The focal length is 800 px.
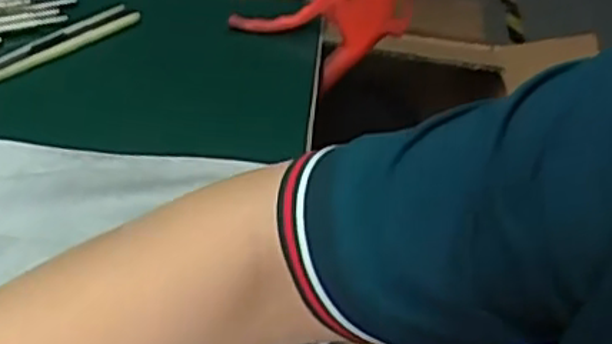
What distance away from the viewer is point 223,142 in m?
0.635

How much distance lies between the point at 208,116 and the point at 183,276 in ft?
1.150

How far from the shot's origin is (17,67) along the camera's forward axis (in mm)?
533

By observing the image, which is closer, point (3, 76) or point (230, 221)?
point (230, 221)

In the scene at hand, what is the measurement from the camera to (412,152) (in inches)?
10.85

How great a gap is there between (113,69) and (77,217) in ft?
0.572

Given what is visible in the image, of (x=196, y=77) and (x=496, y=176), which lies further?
(x=196, y=77)

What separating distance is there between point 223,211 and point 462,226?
0.090 m

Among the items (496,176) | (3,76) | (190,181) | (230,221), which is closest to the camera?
(496,176)

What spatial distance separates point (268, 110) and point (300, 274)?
34.2 centimetres

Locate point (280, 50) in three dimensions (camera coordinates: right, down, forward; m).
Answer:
(-0.019, -0.086, 0.590)

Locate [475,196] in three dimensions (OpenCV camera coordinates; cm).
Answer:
(5.4, 0.8, 26.0)

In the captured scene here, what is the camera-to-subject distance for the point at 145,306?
0.936 ft

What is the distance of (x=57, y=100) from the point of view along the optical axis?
21.81 inches

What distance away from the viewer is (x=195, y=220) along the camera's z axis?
11.72 inches

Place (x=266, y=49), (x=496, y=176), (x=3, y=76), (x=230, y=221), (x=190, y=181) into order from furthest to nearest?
1. (x=266, y=49)
2. (x=3, y=76)
3. (x=190, y=181)
4. (x=230, y=221)
5. (x=496, y=176)

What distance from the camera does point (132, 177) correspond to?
455mm

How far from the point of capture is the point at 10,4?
23.34 inches

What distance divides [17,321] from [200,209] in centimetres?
7.9

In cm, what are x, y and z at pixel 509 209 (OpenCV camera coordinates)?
(6.3, 1.2, 25.4)

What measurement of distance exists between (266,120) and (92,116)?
0.134 meters

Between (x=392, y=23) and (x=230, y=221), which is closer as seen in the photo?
(x=230, y=221)

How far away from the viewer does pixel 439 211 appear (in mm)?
264
